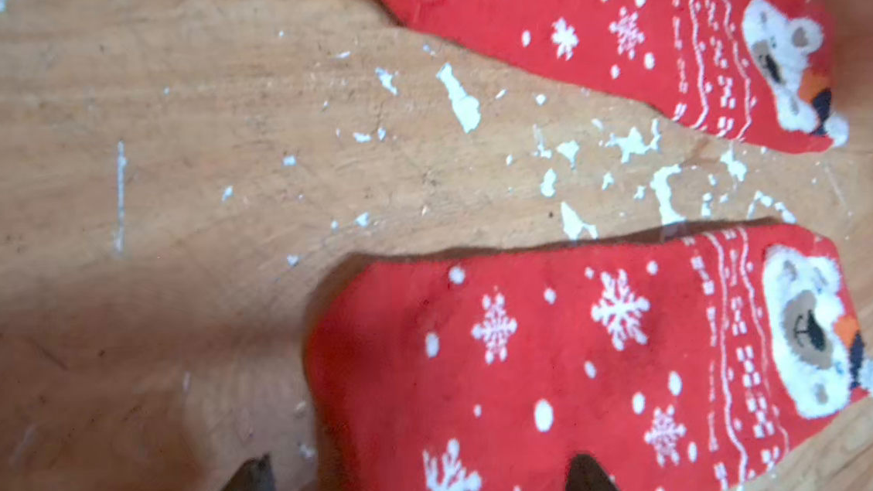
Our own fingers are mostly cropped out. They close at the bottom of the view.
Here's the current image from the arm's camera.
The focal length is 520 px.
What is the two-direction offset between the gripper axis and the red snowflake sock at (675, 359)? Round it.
9 cm right; 4 cm down

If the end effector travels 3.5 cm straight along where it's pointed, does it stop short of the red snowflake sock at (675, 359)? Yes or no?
yes

